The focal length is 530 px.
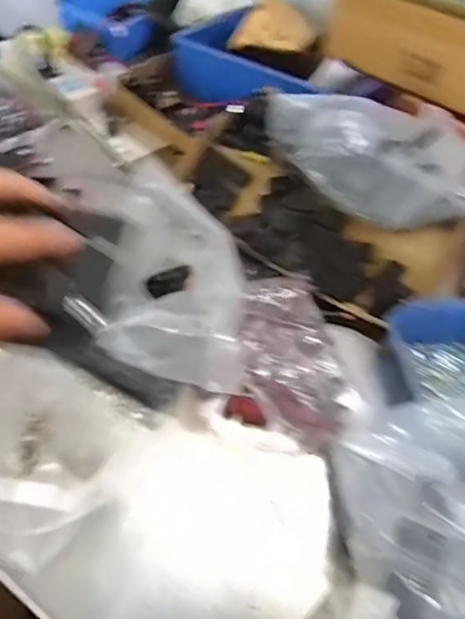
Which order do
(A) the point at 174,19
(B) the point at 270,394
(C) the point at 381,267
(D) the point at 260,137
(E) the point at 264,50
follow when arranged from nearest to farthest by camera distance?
1. (B) the point at 270,394
2. (C) the point at 381,267
3. (D) the point at 260,137
4. (E) the point at 264,50
5. (A) the point at 174,19

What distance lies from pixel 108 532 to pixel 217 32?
2.253 feet

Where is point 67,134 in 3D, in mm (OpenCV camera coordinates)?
(-222, -236, 704)

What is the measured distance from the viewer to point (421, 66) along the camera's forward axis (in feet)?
2.204

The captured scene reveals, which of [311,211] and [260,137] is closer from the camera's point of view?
[311,211]

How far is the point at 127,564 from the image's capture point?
409mm

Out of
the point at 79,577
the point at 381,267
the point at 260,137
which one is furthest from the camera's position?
the point at 260,137

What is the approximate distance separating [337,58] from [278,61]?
84 mm

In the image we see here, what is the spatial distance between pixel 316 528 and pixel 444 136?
396mm

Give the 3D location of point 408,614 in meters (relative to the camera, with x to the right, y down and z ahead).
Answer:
(0.120, 0.207, 0.378)

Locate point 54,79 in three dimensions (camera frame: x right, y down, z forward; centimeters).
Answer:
(-25.0, -32.4, 73.1)

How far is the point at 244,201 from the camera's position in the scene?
62.1 cm

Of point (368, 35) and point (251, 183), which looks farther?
point (368, 35)

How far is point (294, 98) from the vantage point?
0.555 m

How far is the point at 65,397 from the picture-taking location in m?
0.437

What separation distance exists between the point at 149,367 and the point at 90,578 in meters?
0.160

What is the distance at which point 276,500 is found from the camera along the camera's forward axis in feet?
1.457

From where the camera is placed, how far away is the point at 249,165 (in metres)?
0.626

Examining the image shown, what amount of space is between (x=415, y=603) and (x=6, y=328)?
0.322m

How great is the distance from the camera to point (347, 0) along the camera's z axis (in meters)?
0.697

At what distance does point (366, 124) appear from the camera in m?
0.545

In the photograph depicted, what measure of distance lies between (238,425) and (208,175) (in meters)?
0.301
